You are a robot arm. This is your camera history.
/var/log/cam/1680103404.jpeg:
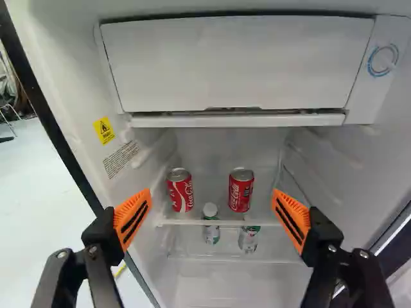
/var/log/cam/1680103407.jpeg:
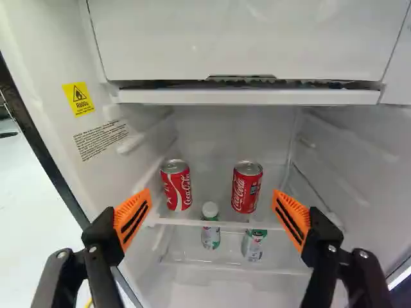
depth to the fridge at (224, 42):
163 millimetres.
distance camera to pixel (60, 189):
176 millimetres.
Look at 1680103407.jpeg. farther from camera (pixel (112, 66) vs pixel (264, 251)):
Pixel (264, 251).
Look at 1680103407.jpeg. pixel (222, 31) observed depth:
158 millimetres.
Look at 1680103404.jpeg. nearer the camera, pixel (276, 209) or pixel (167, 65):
Pixel (276, 209).
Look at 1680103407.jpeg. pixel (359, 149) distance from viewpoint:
265 millimetres.
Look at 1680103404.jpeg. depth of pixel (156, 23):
175 millimetres.
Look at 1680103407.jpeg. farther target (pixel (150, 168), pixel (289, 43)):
Pixel (150, 168).
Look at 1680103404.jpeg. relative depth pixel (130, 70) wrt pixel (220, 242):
-289 millimetres.
